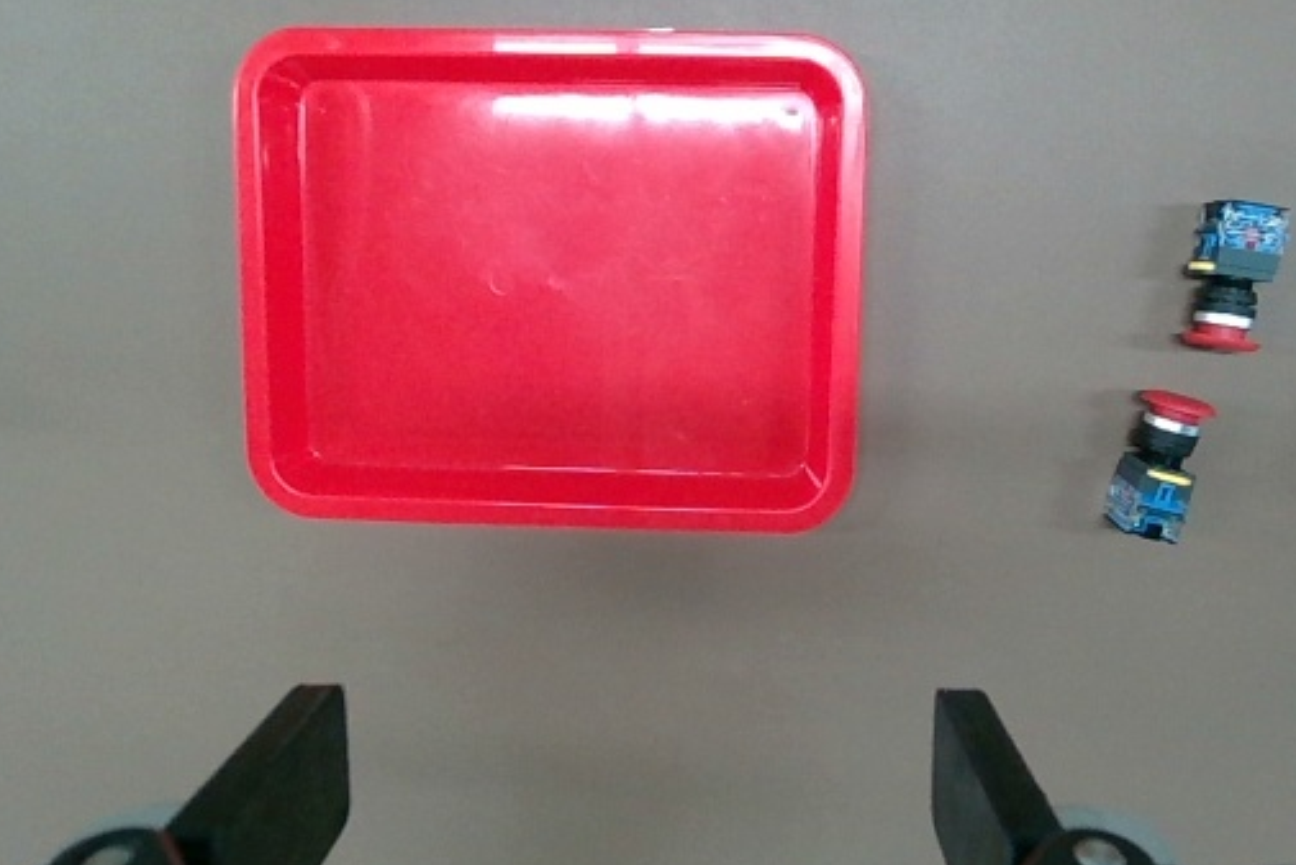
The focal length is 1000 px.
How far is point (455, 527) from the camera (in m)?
0.58
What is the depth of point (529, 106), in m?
0.54
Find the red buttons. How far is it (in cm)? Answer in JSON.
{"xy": [1158, 468], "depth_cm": 54.0}
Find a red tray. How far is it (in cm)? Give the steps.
Position in the image: (550, 55)
Opposite edges: (240, 277), (861, 283)
Span in the image = sqrt((861 - 240)**2 + (283 - 277)**2) = 621 px
True span ~ 33.4 cm
Distance from the camera = focal length * true span / span in the image = 1000 * 33.4 / 621 = 53.8 cm
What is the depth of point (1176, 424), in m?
0.54
